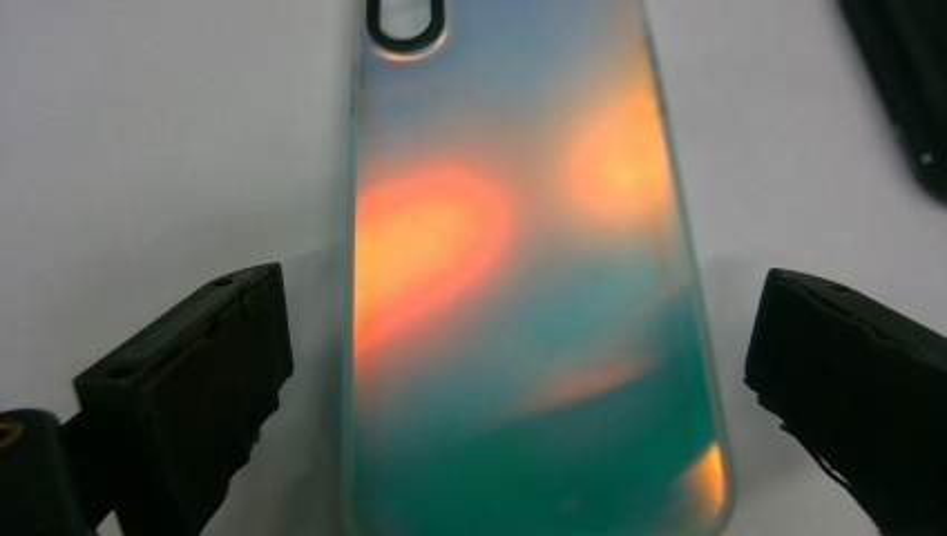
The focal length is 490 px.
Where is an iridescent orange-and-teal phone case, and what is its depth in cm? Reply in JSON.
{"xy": [525, 291], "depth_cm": 10.8}
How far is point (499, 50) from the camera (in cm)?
12.4
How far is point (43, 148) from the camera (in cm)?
11.7
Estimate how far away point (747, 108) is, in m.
0.123
